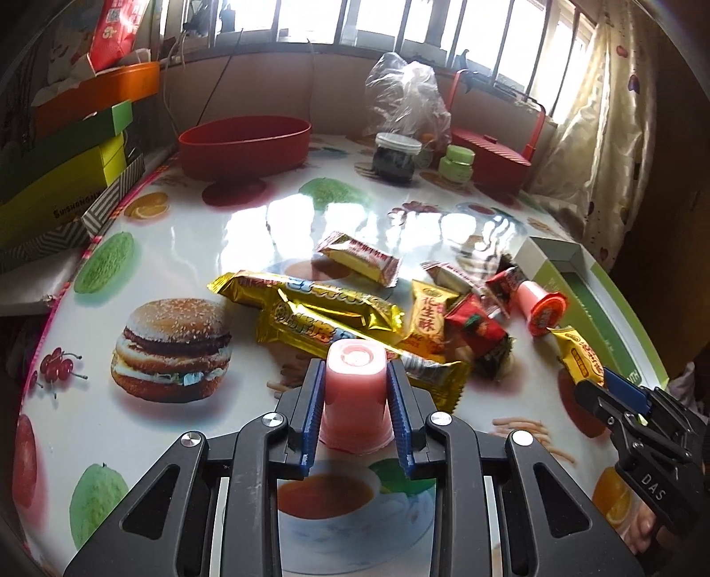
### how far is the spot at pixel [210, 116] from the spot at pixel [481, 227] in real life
59 centimeters

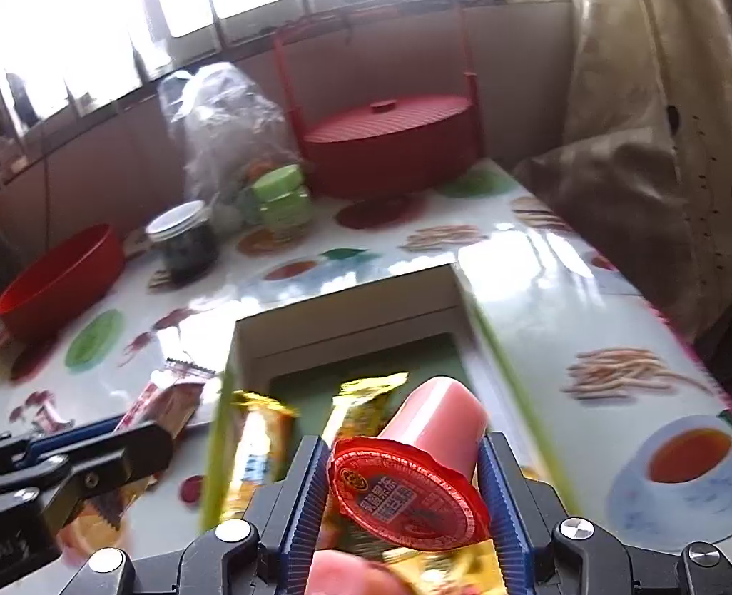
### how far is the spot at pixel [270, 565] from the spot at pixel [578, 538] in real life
6 centimeters

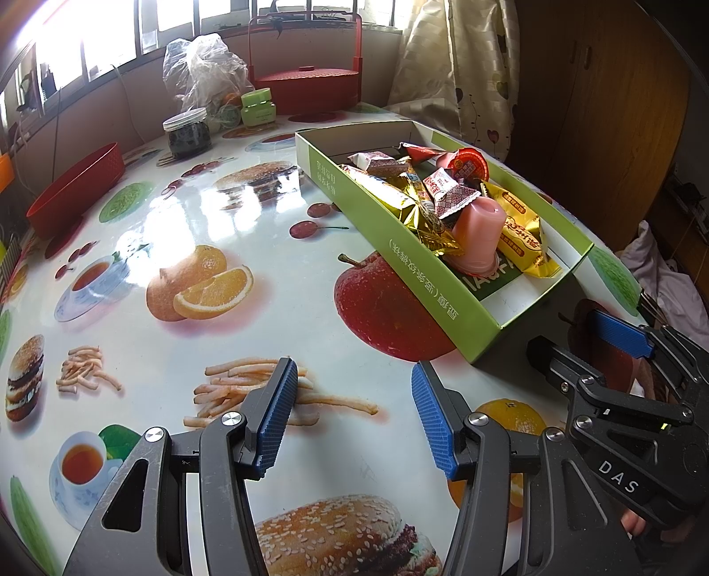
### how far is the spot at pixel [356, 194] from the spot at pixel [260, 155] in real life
19 centimeters

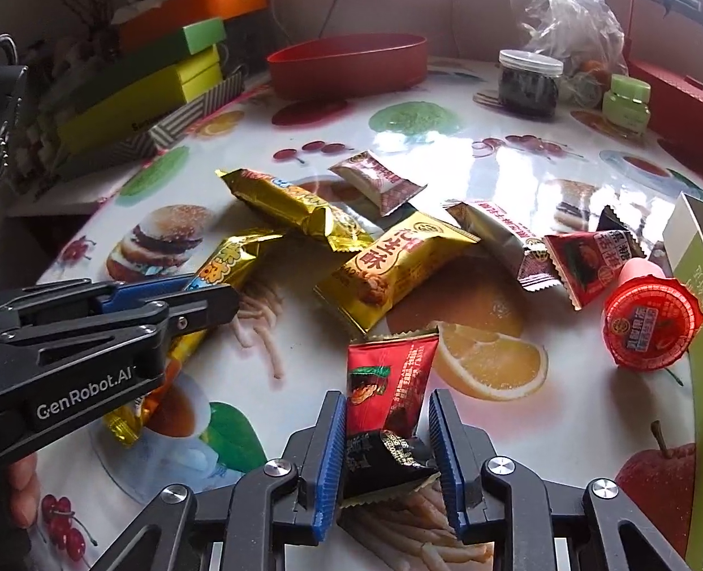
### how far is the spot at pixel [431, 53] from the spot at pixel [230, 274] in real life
57 centimeters

